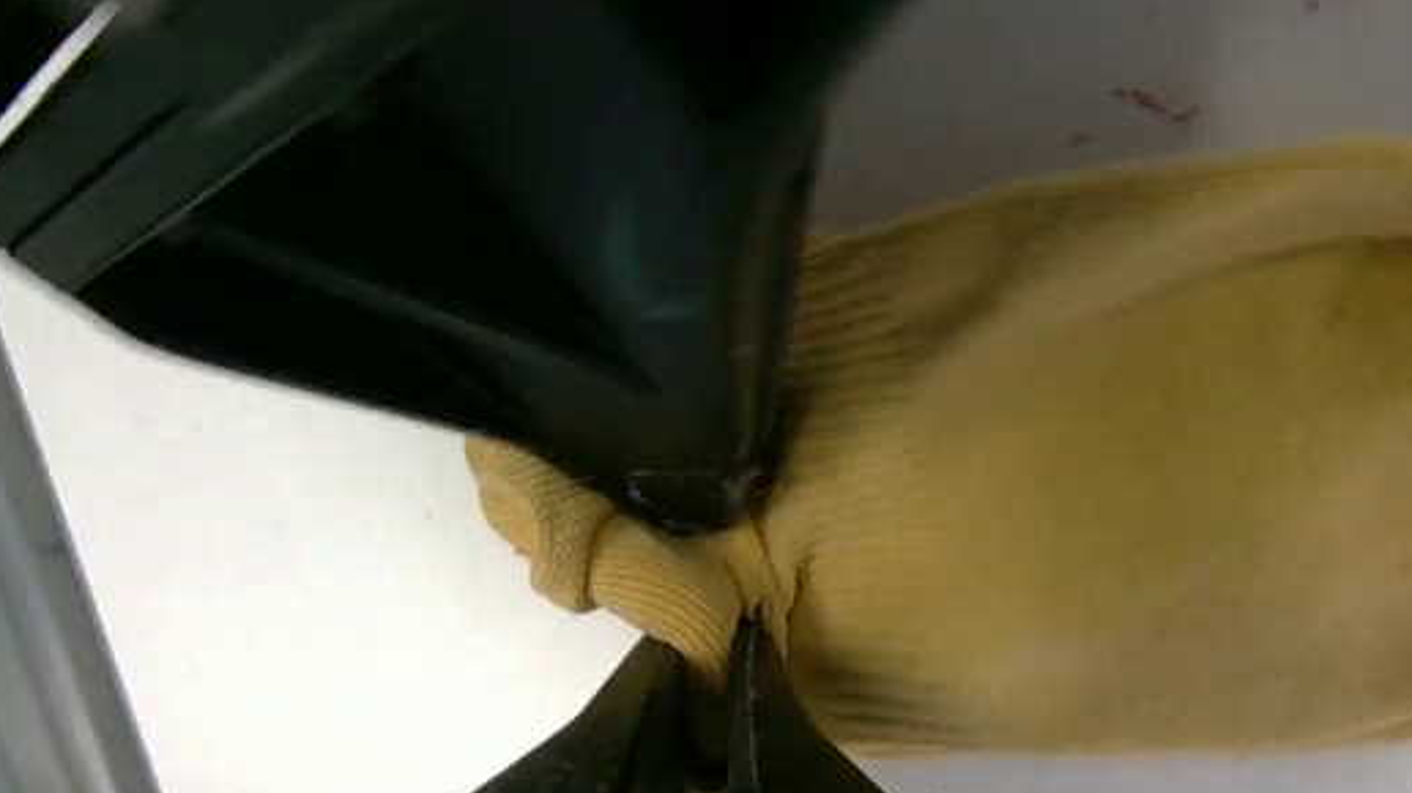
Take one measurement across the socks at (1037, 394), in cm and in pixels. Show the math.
Actual span: about 6.9 cm
Endpoints: (1028, 184), (1053, 750)
Span in the image = sqrt((1053 - 1028)^2 + (750 - 184)^2) = 567 px
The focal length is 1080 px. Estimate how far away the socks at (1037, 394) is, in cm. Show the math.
Depth = focal length * actual span / span in the image = 1080 * 6.9 / 567 = 13.1 cm
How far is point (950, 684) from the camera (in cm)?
13.9
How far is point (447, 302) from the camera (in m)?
0.094
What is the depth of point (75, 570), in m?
0.234
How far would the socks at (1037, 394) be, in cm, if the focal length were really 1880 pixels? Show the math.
Depth = focal length * actual span / span in the image = 1880 * 6.9 / 567 = 22.9 cm
